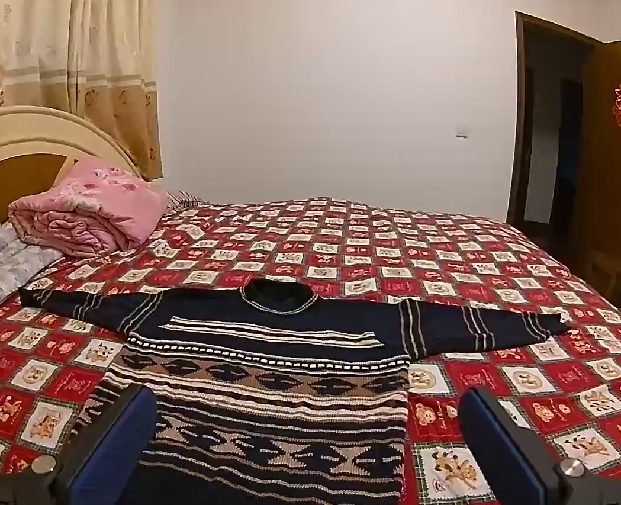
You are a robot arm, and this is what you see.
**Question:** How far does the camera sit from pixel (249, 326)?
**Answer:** 0.647 meters.

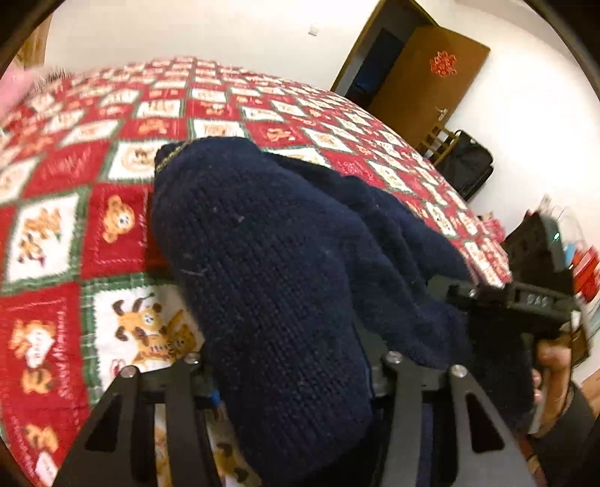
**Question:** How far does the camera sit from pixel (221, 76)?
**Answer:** 0.558 meters.

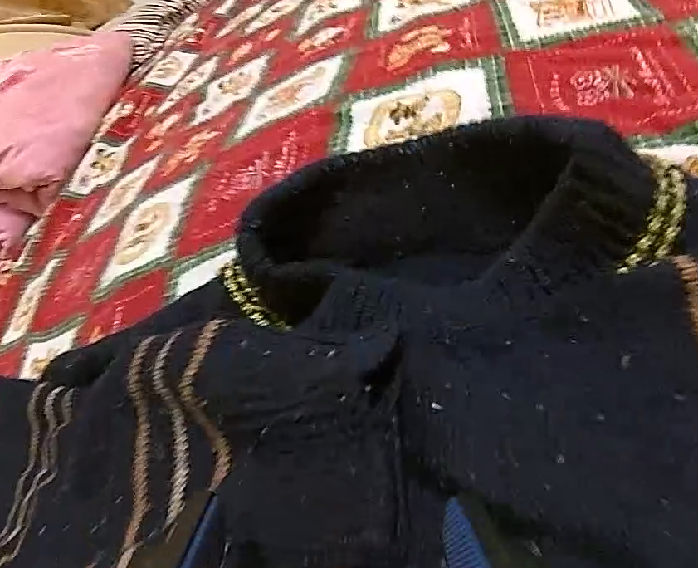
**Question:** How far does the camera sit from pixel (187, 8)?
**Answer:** 1.022 meters.

